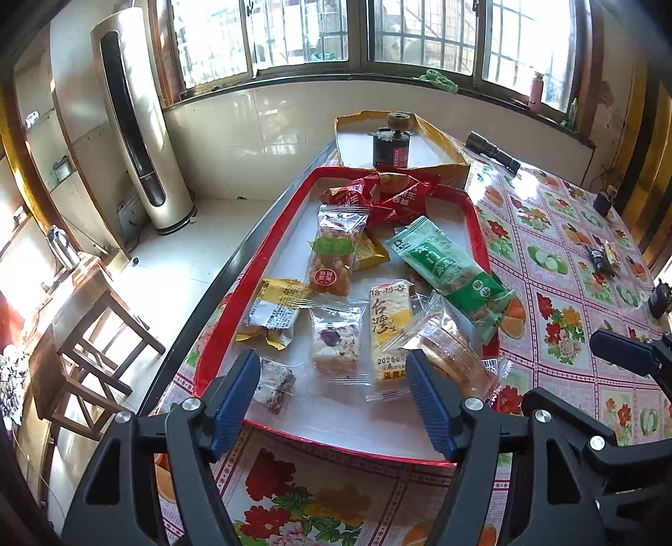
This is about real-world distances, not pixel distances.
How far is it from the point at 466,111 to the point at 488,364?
1272 mm

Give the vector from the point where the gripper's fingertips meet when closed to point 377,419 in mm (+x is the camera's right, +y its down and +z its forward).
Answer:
(31, 59, 29)

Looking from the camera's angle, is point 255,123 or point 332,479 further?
point 255,123

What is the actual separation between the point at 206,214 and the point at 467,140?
68.40 inches

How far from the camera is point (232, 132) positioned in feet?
4.443

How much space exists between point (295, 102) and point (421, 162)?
1.122 metres

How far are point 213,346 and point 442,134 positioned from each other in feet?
1.504

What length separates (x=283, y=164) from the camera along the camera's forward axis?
1478mm

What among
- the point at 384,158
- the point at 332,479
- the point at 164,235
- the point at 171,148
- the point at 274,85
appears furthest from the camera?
the point at 164,235

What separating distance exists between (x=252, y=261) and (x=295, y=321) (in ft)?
0.210

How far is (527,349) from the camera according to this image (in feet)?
0.668

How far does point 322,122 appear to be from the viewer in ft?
3.899

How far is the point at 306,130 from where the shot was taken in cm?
125.3

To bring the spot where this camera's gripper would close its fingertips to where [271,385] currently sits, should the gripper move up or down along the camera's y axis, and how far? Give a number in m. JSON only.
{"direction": "down", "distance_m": 0.031}

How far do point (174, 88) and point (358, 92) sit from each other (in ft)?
4.230

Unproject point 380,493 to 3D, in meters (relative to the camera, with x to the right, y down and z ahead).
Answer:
(0.033, 0.147, 0.136)

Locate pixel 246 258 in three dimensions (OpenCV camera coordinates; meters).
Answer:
(-0.106, -0.032, 0.307)

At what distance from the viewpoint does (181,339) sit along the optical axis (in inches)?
9.38

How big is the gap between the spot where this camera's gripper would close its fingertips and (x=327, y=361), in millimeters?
44

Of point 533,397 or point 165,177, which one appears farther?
point 165,177

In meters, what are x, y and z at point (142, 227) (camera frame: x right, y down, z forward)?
(-1.530, -0.457, 1.628)

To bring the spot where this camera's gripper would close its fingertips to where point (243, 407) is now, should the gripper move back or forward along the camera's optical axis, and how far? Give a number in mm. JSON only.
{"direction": "back", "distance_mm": 44}

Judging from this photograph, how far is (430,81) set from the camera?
33.74 inches

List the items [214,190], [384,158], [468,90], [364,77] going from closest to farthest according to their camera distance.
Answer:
[384,158] < [468,90] < [364,77] < [214,190]

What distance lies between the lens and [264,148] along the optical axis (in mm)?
1407

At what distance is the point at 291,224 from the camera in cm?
26.7

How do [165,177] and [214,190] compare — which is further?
[214,190]
